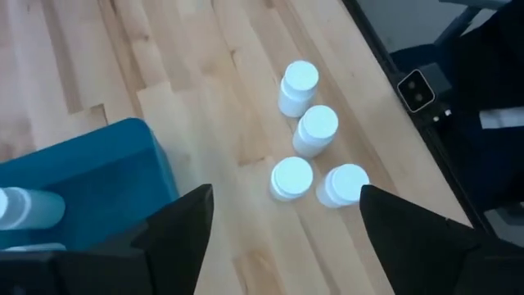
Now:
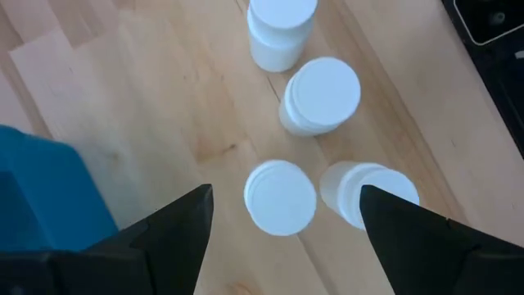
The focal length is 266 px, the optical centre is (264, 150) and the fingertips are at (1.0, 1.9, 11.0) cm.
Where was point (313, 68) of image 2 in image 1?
[315, 110]
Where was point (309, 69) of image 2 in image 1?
[312, 110]
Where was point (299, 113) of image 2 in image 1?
[305, 131]
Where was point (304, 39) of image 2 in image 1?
[311, 97]
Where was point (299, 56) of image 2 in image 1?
[307, 107]
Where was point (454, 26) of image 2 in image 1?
[400, 102]
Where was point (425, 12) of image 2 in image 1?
[382, 93]
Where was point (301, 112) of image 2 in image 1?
[307, 130]
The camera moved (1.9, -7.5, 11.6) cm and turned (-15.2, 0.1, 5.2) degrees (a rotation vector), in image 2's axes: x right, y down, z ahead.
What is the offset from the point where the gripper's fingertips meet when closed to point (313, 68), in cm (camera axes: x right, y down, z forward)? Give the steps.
Same point in image 1: (315, 110)
Lens distortion: small
Corrected for the turn = (315, 110) rotated by (15.2, -0.1, -5.2) degrees = (311, 28)
Disparity in y = 28 - 68 = -40 px
Pixels from centre = 28 - 150 = -122 px
Depth = (focal length * move down - pixels from centre * move ahead) / disparity = (266 * (-7.5) - (-122) * 11.6) / (-40) = (-1995 - (-1415.2)) / (-40) = -579.8 / (-40) = 14.5 cm
Right of the camera = (x - centre x) * depth / focal length = (313 - 264) * 14.5 / 266 = 2.7 cm
Down from the camera = (y - centre y) * depth / focal length = (68 - 150) * 14.5 / 266 = -4.5 cm
Offset = (right, down, depth) - fingertips = (2.7, -4.5, 14.5) - (1.0, 1.9, 11.0) = (1.7, -6.4, 3.5) cm
Is that point where the fingertips would close? no
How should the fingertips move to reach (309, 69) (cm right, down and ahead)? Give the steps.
Same point in image 1: (312, 110)
Lens distortion: small
Corrected for the turn = (312, 110) rotated by (15.2, -0.1, -5.2) degrees = (308, 28)
Disparity in y = 28 - 69 = -41 px
Pixels from centre = 28 - 150 = -122 px
Depth = (focal length * move down - pixels from centre * move ahead) / disparity = (266 * (-7.5) - (-122) * 11.6) / (-41) = (-1995 - (-1415.2)) / (-41) = -579.8 / (-41) = 14.1 cm
Right of the camera = (x - centre x) * depth / focal length = (309 - 264) * 14.1 / 266 = 2.4 cm
Down from the camera = (y - centre y) * depth / focal length = (69 - 150) * 14.1 / 266 = -4.3 cm
Offset = (right, down, depth) - fingertips = (2.4, -4.3, 14.1) - (1.0, 1.9, 11.0) = (1.4, -6.2, 3.1) cm
Is that point where the fingertips would close? no
